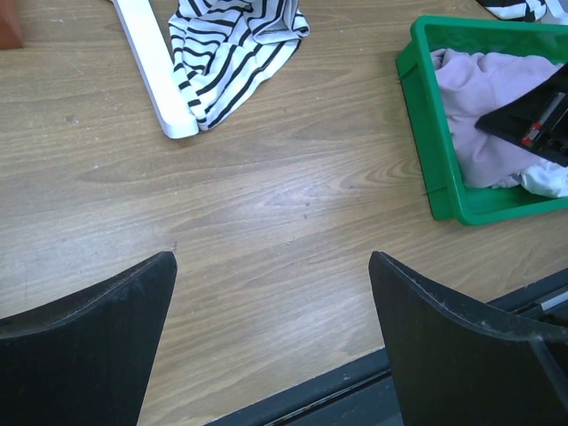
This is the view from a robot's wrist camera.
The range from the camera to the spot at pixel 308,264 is 14.6in.
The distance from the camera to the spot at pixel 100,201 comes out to 12.5in.
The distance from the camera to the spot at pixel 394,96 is 17.4in.
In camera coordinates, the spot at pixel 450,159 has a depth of 14.7in.
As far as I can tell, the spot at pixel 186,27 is 14.1in from the camera.
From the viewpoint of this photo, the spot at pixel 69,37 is 13.1in away.
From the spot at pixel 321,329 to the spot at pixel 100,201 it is 9.9in.
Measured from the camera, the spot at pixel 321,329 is 14.3in away.
